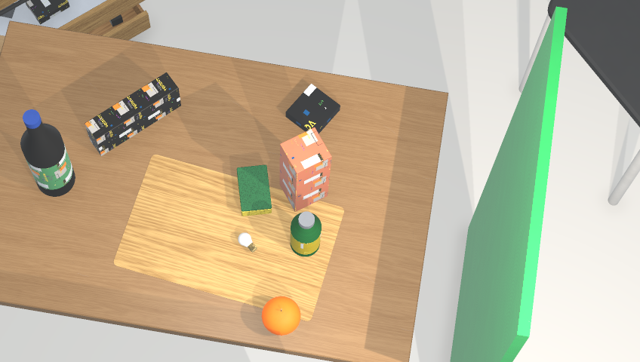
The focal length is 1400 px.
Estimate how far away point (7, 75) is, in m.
2.829
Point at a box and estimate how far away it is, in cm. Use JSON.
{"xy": [133, 114], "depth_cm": 271.3}
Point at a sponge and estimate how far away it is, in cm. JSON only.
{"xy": [253, 190], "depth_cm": 272.0}
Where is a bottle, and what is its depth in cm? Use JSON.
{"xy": [305, 234], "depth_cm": 261.1}
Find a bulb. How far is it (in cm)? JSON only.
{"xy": [247, 241], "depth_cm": 269.4}
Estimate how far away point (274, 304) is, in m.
2.608
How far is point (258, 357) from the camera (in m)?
3.448
